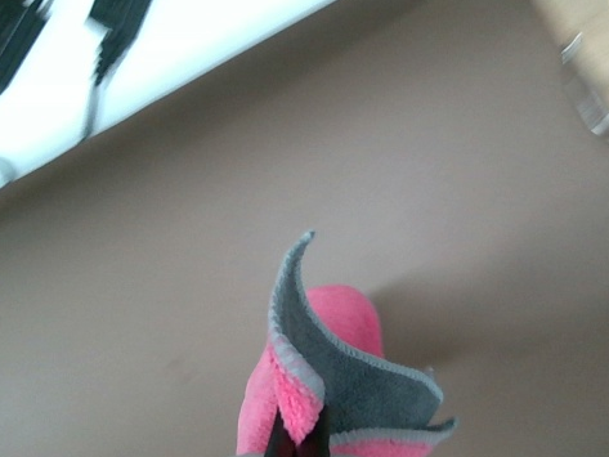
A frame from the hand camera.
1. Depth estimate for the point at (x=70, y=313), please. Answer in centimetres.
roughly 58 cm
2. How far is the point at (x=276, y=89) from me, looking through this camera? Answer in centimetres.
roughly 54 cm
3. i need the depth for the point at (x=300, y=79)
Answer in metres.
roughly 0.53 m
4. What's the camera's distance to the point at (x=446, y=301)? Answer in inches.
roughly 19 in
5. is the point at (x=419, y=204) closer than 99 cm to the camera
yes
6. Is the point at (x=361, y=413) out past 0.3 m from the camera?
no
